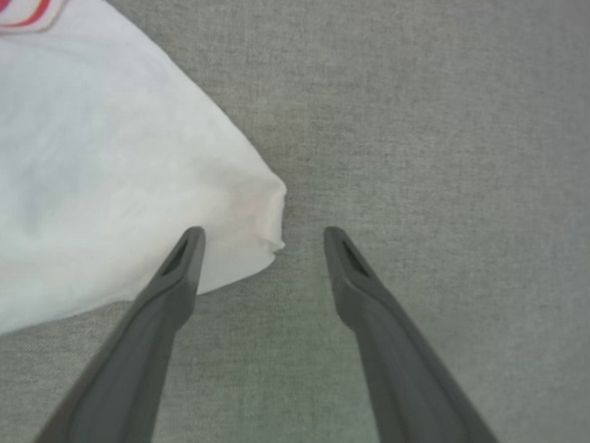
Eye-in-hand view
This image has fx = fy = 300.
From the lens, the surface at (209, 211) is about 110 millimetres away.
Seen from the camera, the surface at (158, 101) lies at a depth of 103 millimetres.
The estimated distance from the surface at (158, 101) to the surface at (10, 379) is 116 millimetres.
